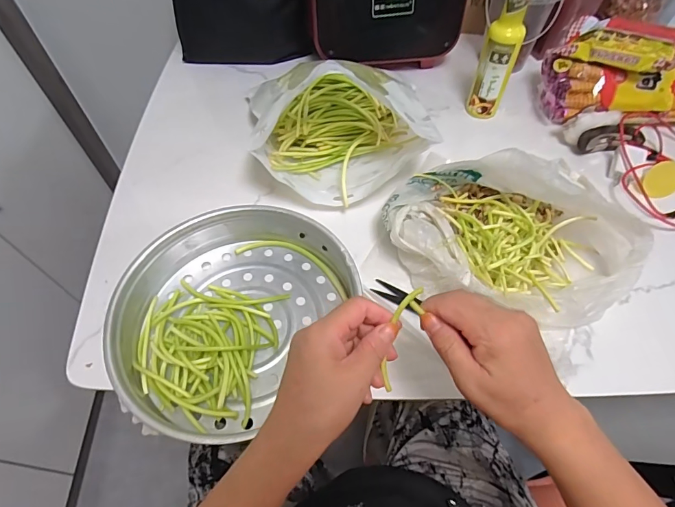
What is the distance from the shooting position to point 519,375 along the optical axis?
0.27m

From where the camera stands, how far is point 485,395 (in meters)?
0.27

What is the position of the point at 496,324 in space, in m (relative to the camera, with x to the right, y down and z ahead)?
(0.107, 0.048, 0.267)

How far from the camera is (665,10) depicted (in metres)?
0.76

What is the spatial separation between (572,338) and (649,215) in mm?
223

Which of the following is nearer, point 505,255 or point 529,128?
point 505,255

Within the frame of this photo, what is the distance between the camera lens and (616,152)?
0.60 m

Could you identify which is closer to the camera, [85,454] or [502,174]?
[502,174]

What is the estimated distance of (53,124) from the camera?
983 millimetres

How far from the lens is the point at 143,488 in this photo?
110.0 cm

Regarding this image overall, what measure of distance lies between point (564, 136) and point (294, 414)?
0.61 meters

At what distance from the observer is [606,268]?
48.9 cm

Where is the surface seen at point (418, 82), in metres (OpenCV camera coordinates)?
(0.151, -0.318, 0.742)

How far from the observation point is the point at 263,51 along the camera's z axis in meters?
0.74

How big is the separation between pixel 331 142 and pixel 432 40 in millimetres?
280

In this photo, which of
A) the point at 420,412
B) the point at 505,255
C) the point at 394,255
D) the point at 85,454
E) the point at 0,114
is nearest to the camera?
the point at 505,255

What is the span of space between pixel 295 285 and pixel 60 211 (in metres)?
0.81

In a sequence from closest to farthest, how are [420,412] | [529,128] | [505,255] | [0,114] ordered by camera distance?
[505,255]
[420,412]
[529,128]
[0,114]

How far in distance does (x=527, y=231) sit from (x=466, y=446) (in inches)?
11.85

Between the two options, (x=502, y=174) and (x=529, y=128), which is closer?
(x=502, y=174)

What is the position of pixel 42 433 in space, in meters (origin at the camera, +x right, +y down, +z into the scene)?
(-0.654, 0.398, 0.887)

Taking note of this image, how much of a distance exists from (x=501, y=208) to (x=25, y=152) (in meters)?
0.99

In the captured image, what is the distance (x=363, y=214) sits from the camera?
0.56 metres
